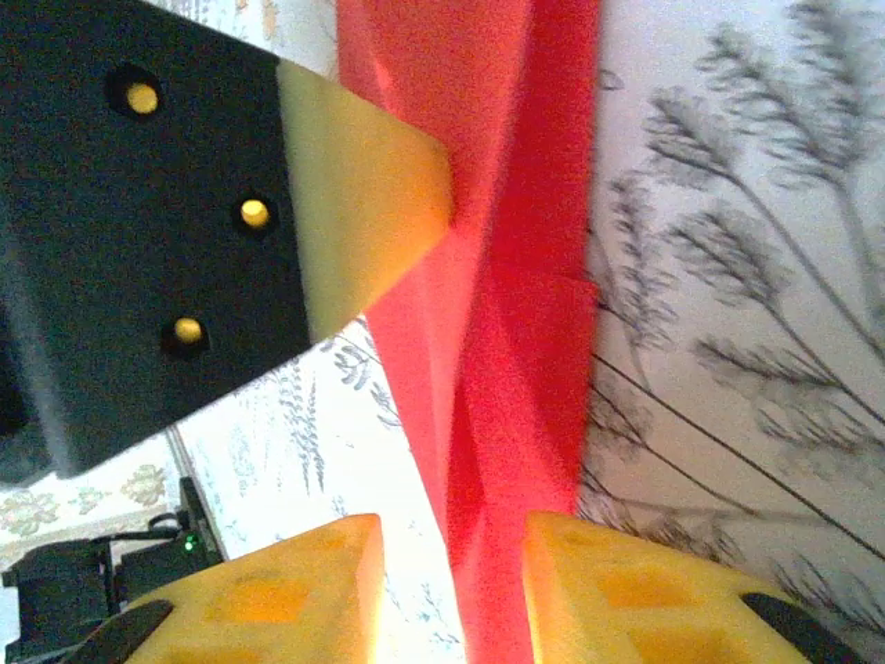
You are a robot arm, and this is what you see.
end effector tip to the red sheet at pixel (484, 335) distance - 3.7 cm
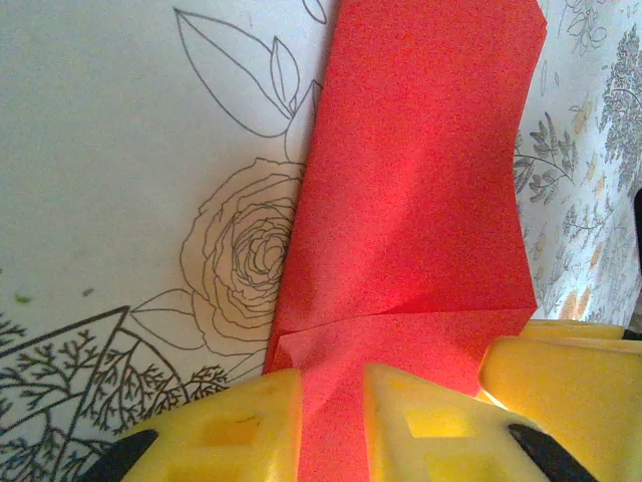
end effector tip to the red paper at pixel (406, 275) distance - 3.8 cm
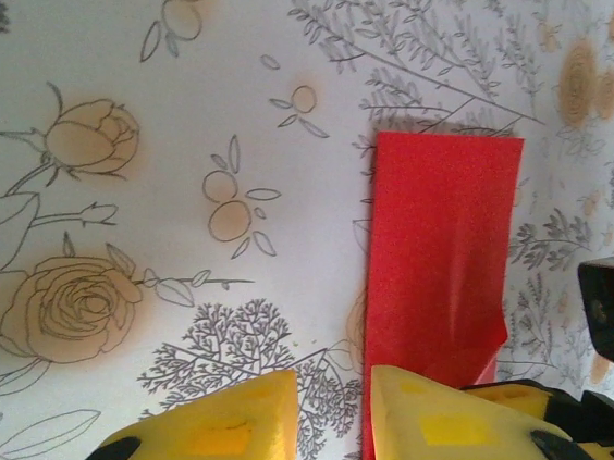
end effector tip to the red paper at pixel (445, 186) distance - 10.6 cm
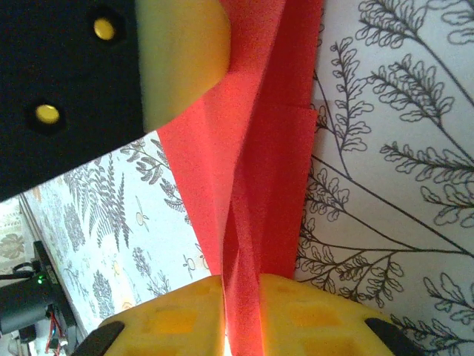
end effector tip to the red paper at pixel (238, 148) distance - 4.5 cm
